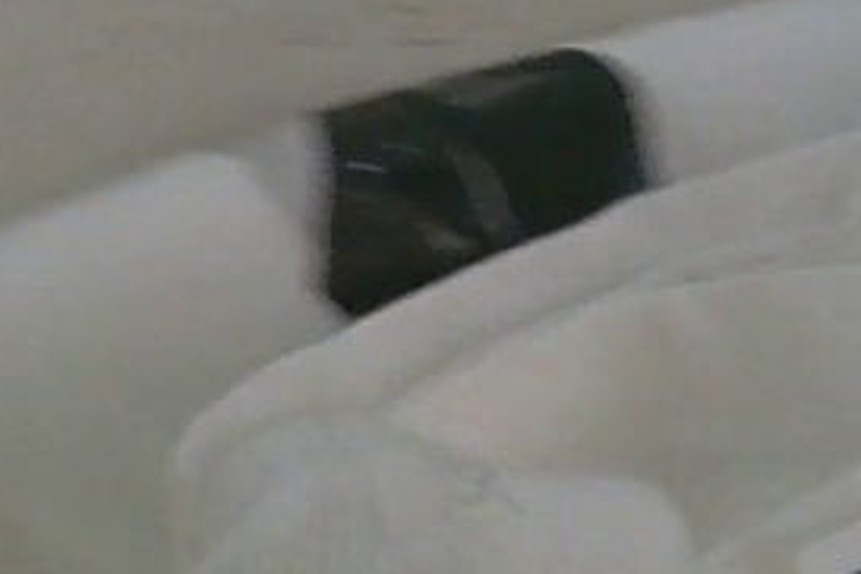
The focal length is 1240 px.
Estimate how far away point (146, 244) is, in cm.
14.8
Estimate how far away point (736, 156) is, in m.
0.200
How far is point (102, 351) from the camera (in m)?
0.145
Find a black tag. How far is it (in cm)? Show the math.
Position in the image: (462, 168)
Edge pixels: (448, 81), (492, 252)
Size in pixels = √((492 − 448)² + (252 − 81)²) = 177 px
Actual size ≈ 2.3 cm
Depth = focal length × actual size / size in pixels = 1240 × 2.3 / 177 = 16.1 cm
